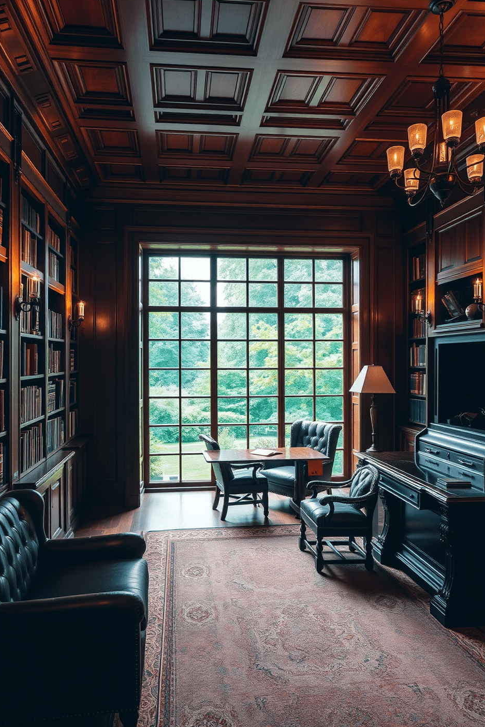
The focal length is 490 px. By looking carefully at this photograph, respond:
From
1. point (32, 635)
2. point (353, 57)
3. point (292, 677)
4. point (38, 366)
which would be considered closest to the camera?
point (32, 635)

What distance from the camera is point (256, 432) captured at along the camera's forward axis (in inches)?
264

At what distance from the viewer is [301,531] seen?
172 inches

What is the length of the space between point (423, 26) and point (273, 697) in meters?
3.99

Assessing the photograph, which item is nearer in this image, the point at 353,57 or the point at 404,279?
the point at 353,57

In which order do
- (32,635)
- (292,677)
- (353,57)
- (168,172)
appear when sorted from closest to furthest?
(32,635) < (292,677) < (353,57) < (168,172)

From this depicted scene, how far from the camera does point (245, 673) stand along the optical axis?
264cm

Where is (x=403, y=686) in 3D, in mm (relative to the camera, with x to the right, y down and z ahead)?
(813, 1631, 2518)

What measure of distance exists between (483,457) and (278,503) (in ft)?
9.38

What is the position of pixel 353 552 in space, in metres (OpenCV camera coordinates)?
(0.96, 1.63, 4.29)

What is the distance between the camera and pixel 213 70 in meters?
3.65

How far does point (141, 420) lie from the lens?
6.47 metres

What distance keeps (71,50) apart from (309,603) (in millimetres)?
4087

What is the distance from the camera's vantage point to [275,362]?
6778mm

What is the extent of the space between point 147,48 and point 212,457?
12.3 feet

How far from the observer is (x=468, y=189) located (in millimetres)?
4795

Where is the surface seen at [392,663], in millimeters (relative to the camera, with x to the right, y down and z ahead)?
(816, 1636, 2716)

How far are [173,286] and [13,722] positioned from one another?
5224 millimetres

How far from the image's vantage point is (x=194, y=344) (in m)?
6.67

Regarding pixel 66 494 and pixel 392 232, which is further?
pixel 392 232

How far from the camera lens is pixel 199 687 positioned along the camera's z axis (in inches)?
99.1

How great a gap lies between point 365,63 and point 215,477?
4796 millimetres
